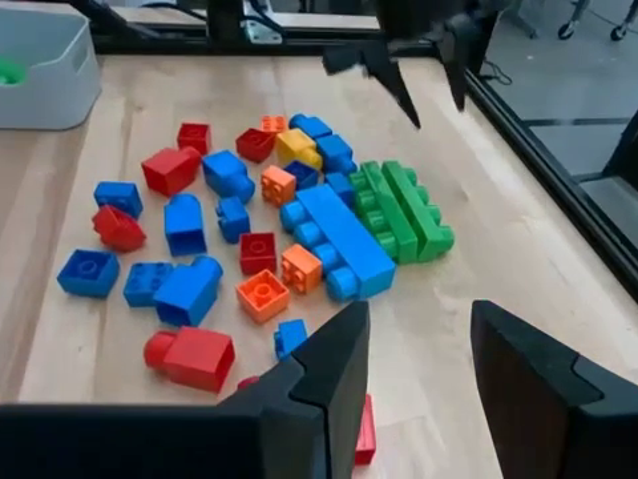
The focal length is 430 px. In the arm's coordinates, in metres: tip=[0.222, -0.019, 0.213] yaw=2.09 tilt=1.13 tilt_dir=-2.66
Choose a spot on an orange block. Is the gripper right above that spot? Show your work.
Orange block: pixel (262, 292)
Going straight down, the gripper lands: below the image
Offset right in the image ≈ -0.092 m
Offset up in the image ≈ 0.161 m
Image right, in the arm's axes = (cos(yaw), sin(yaw)) = (cos(2.09), sin(2.09)) = (-0.496, 0.868)
Image up, in the arm's axes = (-sin(yaw), cos(yaw)) = (-0.868, -0.496)
Move = offset right * image right + offset up * image up = -0.092 * (-0.496, 0.868) + 0.161 * (-0.868, -0.496) = (-0.094, -0.160) m
Target = tip + move = (0.222, -0.019) + (-0.094, -0.160) = (0.128, -0.179) m
Length of the move = sqrt((-0.094)^2 + (-0.160)^2) = 0.186 m
Lined up (within 0.02 m)? 0.186 >= 0.02, so no
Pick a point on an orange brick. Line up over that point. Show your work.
Orange brick: pixel (277, 180)
Going straight down, the gripper lands: below the image
Offset right in the image ≈ -0.099 m
Offset up in the image ≈ 0.288 m
Image right, in the arm's axes = (cos(yaw), sin(yaw)) = (cos(2.09), sin(2.09)) = (-0.496, 0.868)
Image up, in the arm's axes = (-sin(yaw), cos(yaw)) = (-0.868, -0.496)
Move = offset right * image right + offset up * image up = -0.099 * (-0.496, 0.868) + 0.288 * (-0.868, -0.496) = (-0.201, -0.229) m
Target = tip + move = (0.222, -0.019) + (-0.201, -0.229) = (0.021, -0.248) m
Length of the move = sqrt((-0.201)^2 + (-0.229)^2) = 0.305 m
Lined up to begin with (within 0.02 m)? 0.305 >= 0.02, so no
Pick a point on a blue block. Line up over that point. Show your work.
Blue block: pixel (327, 228)
Going straight down, the gripper lands: below the image
Offset right in the image ≈ -0.043 m
Offset up in the image ≈ 0.229 m
Image right, in the arm's axes = (cos(yaw), sin(yaw)) = (cos(2.09), sin(2.09)) = (-0.496, 0.868)
Image up, in the arm's axes = (-sin(yaw), cos(yaw)) = (-0.868, -0.496)
Move = offset right * image right + offset up * image up = -0.043 * (-0.496, 0.868) + 0.229 * (-0.868, -0.496) = (-0.177, -0.151) m
Target = tip + move = (0.222, -0.019) + (-0.177, -0.151) = (0.045, -0.170) m
Length of the move = sqrt((-0.177)^2 + (-0.151)^2) = 0.233 m
Lined up to begin with (within 0.02 m)? 0.233 >= 0.02, so no
